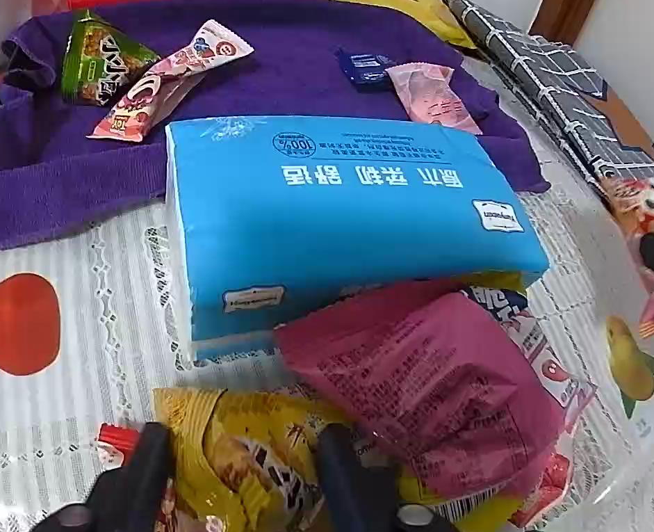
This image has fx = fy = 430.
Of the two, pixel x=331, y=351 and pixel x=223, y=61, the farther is pixel x=223, y=61.
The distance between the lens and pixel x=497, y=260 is 0.16 m.
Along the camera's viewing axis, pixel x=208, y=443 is 0.10 m out.
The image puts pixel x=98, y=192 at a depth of 0.17 m.
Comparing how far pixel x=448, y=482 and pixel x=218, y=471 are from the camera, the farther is pixel x=448, y=482.
